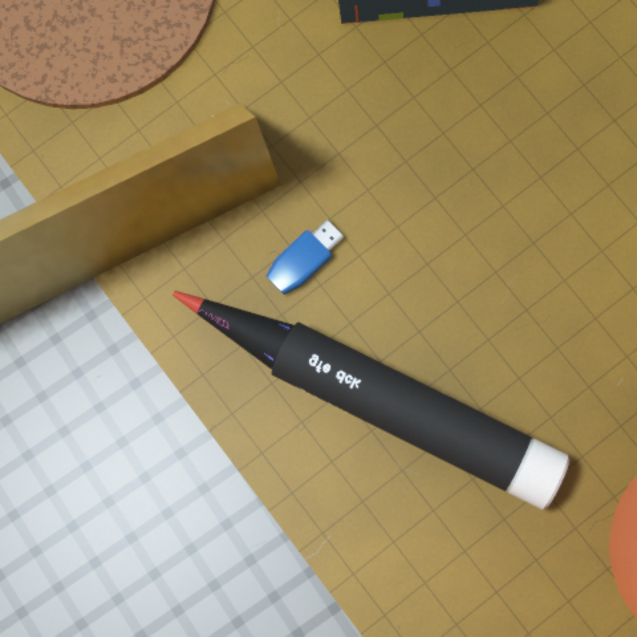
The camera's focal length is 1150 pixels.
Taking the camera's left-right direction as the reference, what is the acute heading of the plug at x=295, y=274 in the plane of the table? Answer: 44°
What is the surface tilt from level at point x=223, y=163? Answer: 90°
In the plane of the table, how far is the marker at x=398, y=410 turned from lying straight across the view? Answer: 27°
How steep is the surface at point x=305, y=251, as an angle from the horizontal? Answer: 0°
